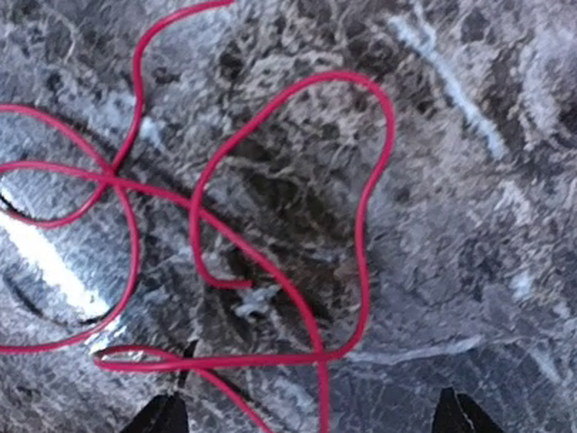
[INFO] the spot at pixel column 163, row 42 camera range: 110 mm
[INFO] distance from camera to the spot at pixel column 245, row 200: 120 mm
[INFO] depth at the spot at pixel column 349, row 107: 117 mm
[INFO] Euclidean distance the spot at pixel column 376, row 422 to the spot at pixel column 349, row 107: 93 mm
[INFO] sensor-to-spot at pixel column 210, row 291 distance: 125 mm
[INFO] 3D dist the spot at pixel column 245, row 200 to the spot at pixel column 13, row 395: 97 mm
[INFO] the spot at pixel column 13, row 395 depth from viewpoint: 130 mm
